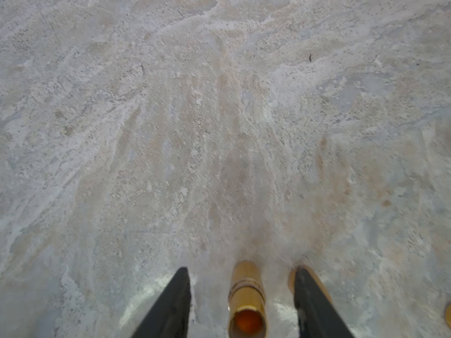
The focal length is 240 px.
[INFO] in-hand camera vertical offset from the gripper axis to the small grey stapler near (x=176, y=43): small grey stapler not found
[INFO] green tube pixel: not visible
[INFO] gold lipstick tube in frame: yes
